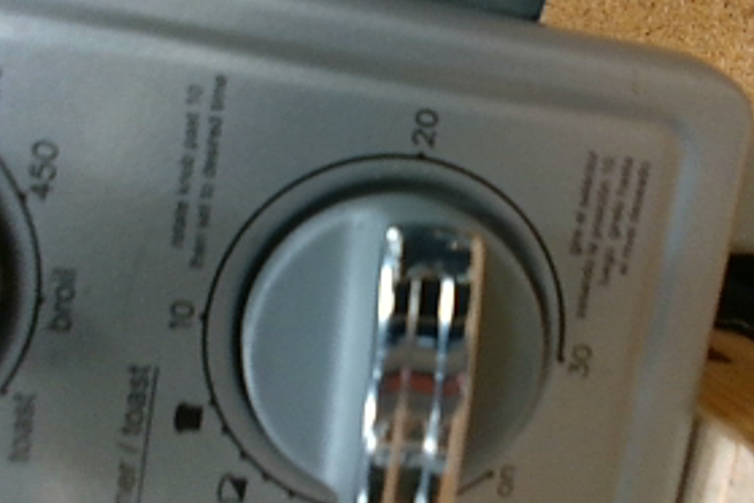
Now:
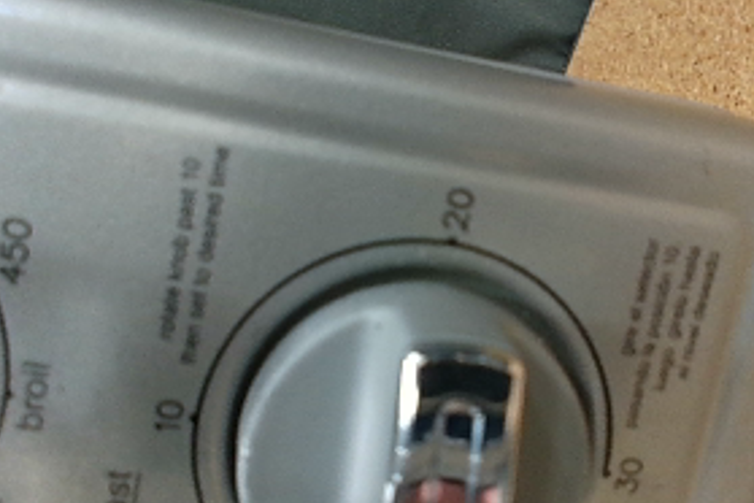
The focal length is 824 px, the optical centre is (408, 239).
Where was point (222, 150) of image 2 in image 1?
[221, 78]
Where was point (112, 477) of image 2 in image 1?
[133, 371]
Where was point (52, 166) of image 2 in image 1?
[74, 95]
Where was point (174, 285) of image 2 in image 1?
[182, 199]
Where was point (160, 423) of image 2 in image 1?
[174, 322]
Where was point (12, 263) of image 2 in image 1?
[41, 181]
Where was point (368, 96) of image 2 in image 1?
[345, 29]
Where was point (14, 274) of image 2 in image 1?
[44, 191]
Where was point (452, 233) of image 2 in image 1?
[421, 149]
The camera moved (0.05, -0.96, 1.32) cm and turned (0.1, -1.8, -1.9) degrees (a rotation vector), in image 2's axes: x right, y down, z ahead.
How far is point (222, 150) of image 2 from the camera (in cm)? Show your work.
Same point in image 1: (221, 78)
Lens distortion: small
Corrected for the turn = (221, 78) rotated by (-0.1, 1.8, 1.9) degrees = (253, 75)
Shift in y = 75 - 150 = -75 px
Pixels from centre = 75 - 239 = -164 px
Depth = (focal length × move down - pixels from centre × move ahead) / shift = (824 × (-0.96) - (-164) × 1.32) / (-75) = (-791.04 - (-216.48)) / (-75) = -574.56 / (-75) = 7.7 cm
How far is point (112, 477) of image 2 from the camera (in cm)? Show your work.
Same point in image 1: (133, 371)
Lens distortion: small
Corrected for the turn = (133, 371) rotated by (-0.1, 1.8, 1.9) degrees = (157, 362)
Shift in y = 362 - 477 = -115 px
Pixels from centre = 362 - 239 = 123 px
Depth = (focal length × move down - pixels from centre × move ahead) / shift = (824 × (-0.96) - 123 × 1.32) / (-115) = (-791.04 - 162.36) / (-115) = -953.4 / (-115) = 8.3 cm
